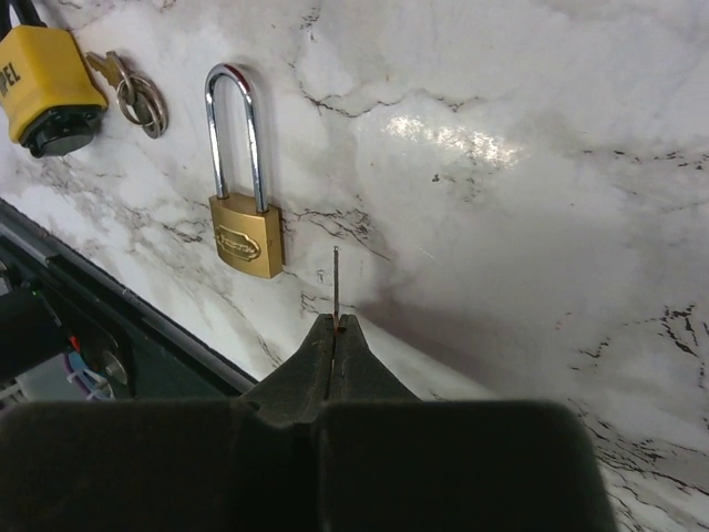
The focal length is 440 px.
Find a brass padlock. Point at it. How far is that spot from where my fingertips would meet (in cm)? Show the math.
Where the fingertips would meet: pixel (339, 326), depth ~ 14.9 cm
Brass padlock: pixel (247, 226), depth ~ 15.7 cm
Ahead = object depth - fingertip depth = 15.7 - 14.9 = 0.8 cm
Right of the fingertips ~ -3.4 cm
Down from the fingertips ~ -3.5 cm
Total distance = sqrt(ahead**2 + right**2 + down**2) = sqrt(0.8**2 + (-3.4)**2 + (-3.5)**2) = 4.9 cm
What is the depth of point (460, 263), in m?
0.125
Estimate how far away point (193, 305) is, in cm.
23.1
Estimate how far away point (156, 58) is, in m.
0.163
